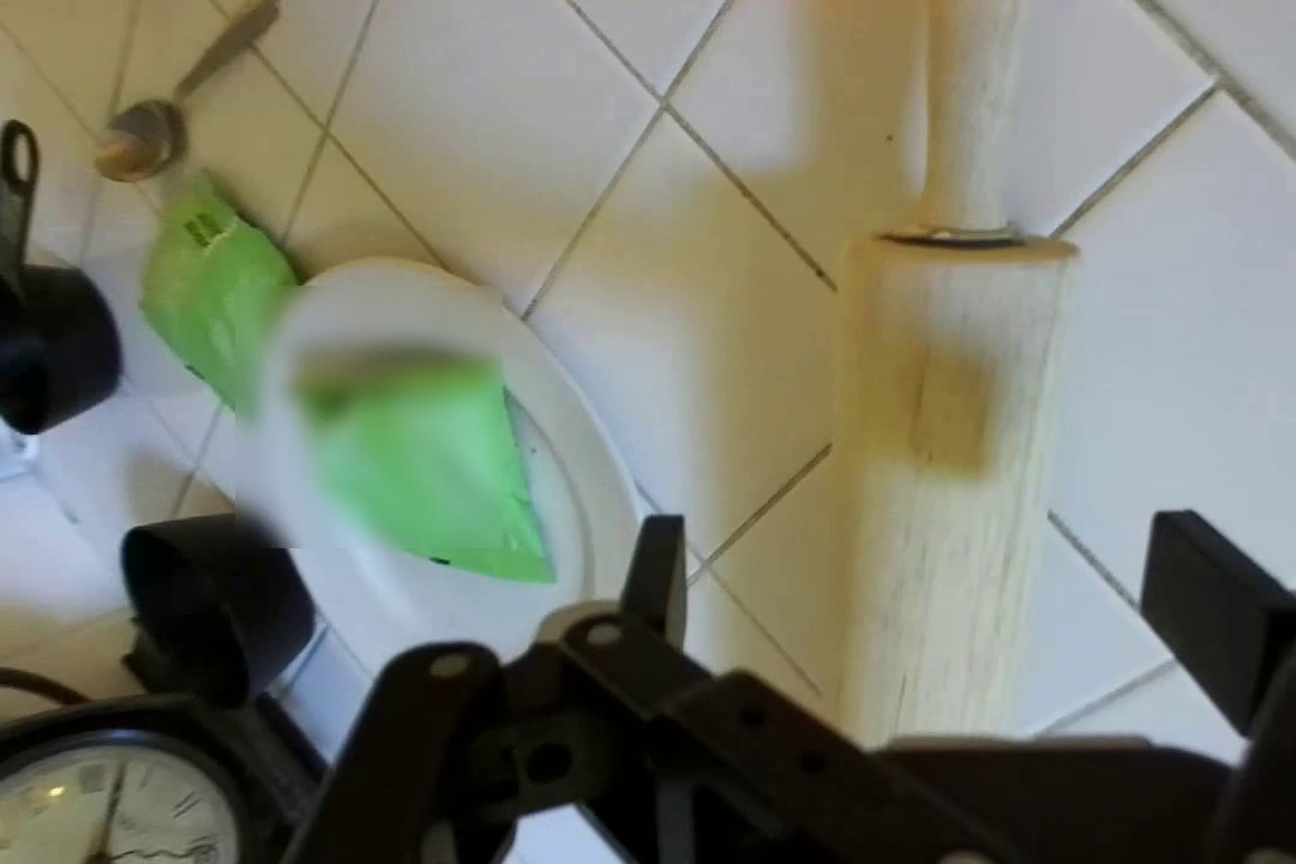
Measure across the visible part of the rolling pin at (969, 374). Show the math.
True size ≈ 5.9 cm
Endpoints: (837, 361), (1056, 384)
Size in the image = √((1056 − 837)² + (384 − 361)²) = 220 px
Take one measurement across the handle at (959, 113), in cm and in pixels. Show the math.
True size ≈ 2.0 cm
Endpoints: (928, 112), (1005, 116)
Size in the image = √((1005 − 928)² + (116 − 112)²) = 77 px
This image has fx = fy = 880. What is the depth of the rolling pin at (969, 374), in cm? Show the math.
Distance from the camera = focal length × true size / size in the image = 880 × 5.9 / 220 = 23.6 cm
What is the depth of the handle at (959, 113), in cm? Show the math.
Distance from the camera = focal length × true size / size in the image = 880 × 2.0 / 77 = 22.9 cm
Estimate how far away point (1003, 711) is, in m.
0.267
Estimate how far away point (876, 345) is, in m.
0.234
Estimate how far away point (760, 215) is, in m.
0.268
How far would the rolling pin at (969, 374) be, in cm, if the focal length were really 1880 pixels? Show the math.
Distance from the camera = focal length × true size / size in the image = 1880 × 5.9 / 220 = 50.4 cm
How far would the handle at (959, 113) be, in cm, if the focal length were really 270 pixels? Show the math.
Distance from the camera = focal length × true size / size in the image = 270 × 2.0 / 77 = 7.0 cm
